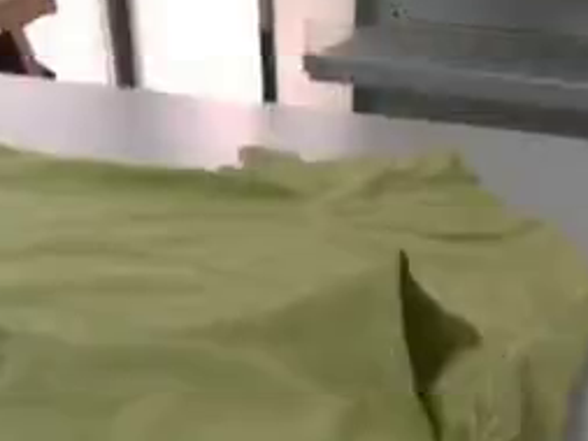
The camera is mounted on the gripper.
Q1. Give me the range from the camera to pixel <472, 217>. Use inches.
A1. 17.5 inches

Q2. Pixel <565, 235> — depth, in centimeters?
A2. 41.9 centimeters

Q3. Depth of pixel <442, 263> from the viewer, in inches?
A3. 15.4 inches

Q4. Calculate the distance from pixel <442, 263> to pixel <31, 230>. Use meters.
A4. 0.212 meters

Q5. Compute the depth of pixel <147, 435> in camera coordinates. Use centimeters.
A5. 26.0 centimeters

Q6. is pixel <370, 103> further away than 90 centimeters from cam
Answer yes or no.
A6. yes

